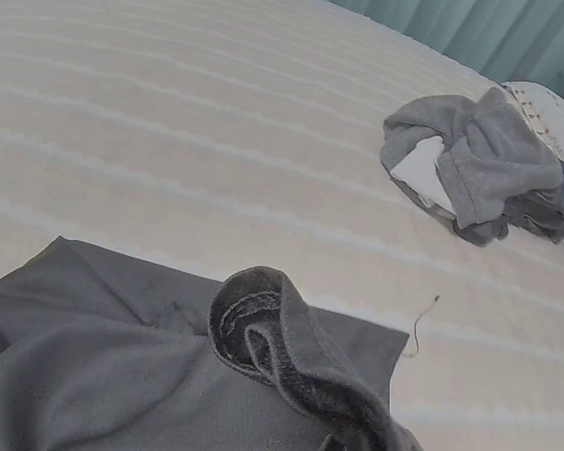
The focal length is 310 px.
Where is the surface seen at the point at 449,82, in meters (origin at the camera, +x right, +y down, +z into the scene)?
(0.428, -0.408, 0.744)

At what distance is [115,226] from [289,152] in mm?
197

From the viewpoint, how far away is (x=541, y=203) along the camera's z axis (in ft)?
1.126

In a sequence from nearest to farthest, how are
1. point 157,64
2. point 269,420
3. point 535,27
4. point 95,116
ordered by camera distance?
1. point 269,420
2. point 95,116
3. point 157,64
4. point 535,27

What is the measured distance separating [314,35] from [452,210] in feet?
1.877

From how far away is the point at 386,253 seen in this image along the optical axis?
0.294 meters

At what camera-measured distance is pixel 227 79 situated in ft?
1.475

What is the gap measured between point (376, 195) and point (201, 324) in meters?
0.236

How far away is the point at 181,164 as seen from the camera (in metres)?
0.320

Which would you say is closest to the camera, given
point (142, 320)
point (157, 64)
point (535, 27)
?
point (142, 320)

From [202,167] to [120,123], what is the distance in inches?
4.69

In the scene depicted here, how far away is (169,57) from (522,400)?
25.00 inches

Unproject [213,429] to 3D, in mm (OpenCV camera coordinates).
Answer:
(-46, 116, 164)

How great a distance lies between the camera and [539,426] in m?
0.189

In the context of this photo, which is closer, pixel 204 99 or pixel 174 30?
pixel 204 99

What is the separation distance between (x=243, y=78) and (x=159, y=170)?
23.2 centimetres

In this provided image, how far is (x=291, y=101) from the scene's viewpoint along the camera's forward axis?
0.444 metres

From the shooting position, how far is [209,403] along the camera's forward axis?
0.173 meters

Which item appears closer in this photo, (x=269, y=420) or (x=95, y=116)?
(x=269, y=420)

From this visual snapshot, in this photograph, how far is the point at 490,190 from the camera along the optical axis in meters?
0.291

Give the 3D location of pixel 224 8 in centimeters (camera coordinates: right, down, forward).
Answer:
(-15.6, -50.0, 67.9)

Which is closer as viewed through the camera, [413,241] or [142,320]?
[142,320]

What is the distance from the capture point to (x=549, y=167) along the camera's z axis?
30.2 cm
